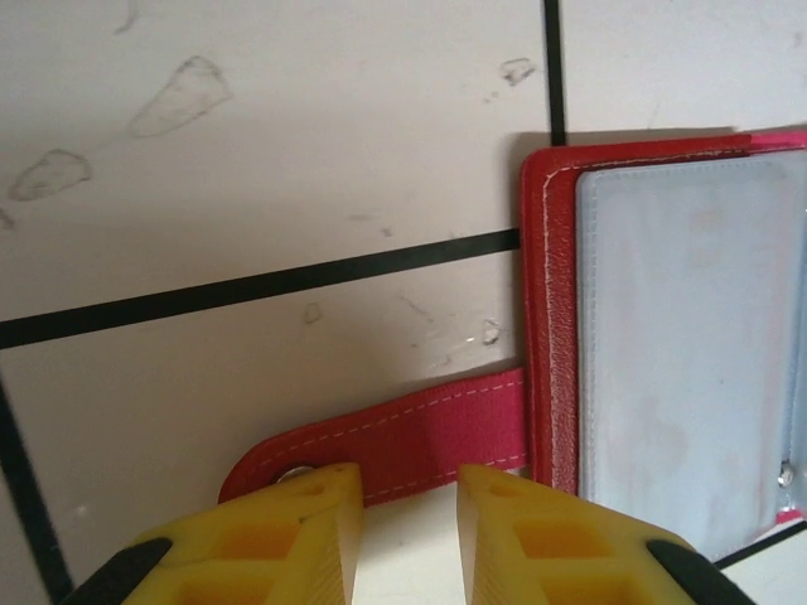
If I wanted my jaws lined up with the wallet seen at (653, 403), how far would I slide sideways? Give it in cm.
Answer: 5.2 centimeters to the right.
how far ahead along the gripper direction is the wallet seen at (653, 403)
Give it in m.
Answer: I'd say 0.017 meters.
